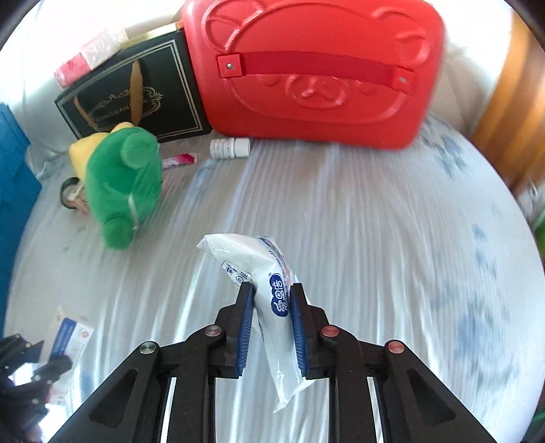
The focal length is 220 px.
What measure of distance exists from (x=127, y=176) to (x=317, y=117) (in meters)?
0.218

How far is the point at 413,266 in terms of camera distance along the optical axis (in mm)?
185

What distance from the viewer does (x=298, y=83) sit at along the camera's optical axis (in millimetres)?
197

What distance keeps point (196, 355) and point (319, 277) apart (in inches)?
5.73

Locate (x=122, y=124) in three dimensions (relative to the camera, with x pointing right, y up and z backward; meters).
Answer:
(-0.207, 0.138, -0.226)

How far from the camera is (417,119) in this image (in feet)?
0.656

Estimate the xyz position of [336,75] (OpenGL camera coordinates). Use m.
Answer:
(0.066, 0.152, -0.182)

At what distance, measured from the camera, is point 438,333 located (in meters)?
0.145

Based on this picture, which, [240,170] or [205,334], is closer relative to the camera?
[205,334]

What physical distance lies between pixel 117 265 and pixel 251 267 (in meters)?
0.198

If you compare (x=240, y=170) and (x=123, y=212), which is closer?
(x=123, y=212)

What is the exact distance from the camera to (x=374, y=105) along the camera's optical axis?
200 mm

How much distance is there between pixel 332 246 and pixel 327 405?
0.488ft

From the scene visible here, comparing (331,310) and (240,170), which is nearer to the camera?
(331,310)

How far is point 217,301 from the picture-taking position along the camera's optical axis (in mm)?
183

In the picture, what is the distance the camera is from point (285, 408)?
0.129 metres

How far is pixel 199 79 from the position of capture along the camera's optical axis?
206 millimetres
